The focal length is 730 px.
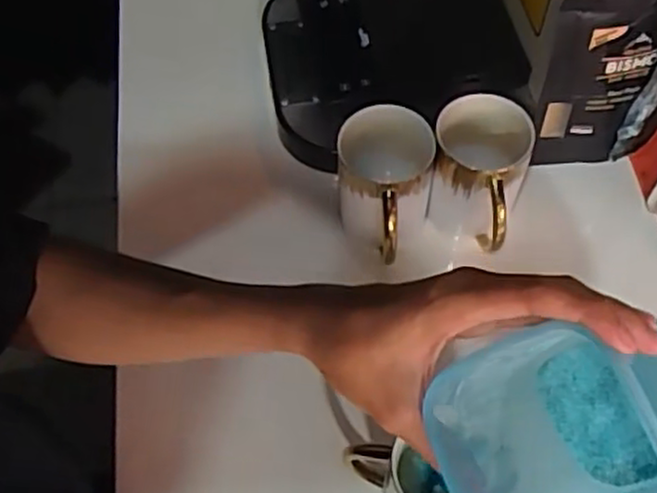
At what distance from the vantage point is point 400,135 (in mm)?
528

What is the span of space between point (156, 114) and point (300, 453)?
33.3 centimetres

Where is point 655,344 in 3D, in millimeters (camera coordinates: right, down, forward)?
(137, 41, 299)

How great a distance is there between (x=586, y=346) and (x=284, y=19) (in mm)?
406

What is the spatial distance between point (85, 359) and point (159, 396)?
0.266ft

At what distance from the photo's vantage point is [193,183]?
617mm

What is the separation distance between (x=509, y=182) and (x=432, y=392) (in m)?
0.228

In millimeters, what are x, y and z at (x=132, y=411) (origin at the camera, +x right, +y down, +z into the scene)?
(-132, 111, 495)

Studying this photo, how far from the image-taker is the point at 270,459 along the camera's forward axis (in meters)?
0.488

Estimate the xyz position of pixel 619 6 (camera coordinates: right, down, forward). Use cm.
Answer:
(19.0, -15.7, 46.9)

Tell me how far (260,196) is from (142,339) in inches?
9.40

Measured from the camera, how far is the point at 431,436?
328mm

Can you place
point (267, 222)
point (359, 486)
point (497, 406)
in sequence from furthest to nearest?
1. point (267, 222)
2. point (359, 486)
3. point (497, 406)

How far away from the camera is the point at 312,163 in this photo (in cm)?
61.9

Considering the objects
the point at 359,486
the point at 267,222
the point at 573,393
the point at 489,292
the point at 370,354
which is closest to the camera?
the point at 489,292

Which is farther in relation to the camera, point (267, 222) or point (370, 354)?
point (267, 222)

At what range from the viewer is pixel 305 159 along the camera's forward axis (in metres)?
0.620

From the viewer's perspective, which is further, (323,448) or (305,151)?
(305,151)

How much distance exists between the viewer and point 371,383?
1.103 ft

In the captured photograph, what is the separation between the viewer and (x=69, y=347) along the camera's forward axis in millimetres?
427

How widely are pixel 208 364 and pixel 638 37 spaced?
1.229 ft

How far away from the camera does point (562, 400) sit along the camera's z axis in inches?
16.04

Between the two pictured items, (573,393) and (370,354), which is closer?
(370,354)
